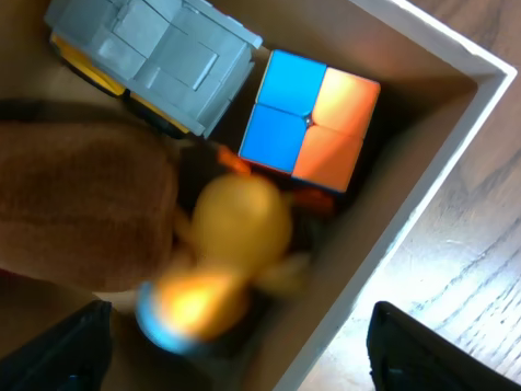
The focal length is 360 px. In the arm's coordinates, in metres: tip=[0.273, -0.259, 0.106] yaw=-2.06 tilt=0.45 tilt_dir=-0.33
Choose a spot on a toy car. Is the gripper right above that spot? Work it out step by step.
Toy car: pixel (155, 47)
Where the gripper would land: (243, 267)
Gap right in the image: about -0.035 m
Gap up in the image: about 0.090 m
Image right, in the arm's axes = (cos(yaw), sin(yaw)) = (cos(-2.06), sin(-2.06)) = (-0.470, -0.883)
Image up, in the arm's axes = (-sin(yaw), cos(yaw)) = (0.883, -0.470)
Move = gap right * image right + gap up * image up = -0.035 * (-0.470, -0.883) + 0.090 * (0.883, -0.470) = (0.096, -0.011) m
Target = tip + move = (0.273, -0.259) + (0.096, -0.011) = (0.369, -0.270) m
Length of the move = sqrt(0.096^2 + (-0.011)^2) = 0.097 m
Lined up (within 0.02 m)? 0.097 >= 0.02, so no
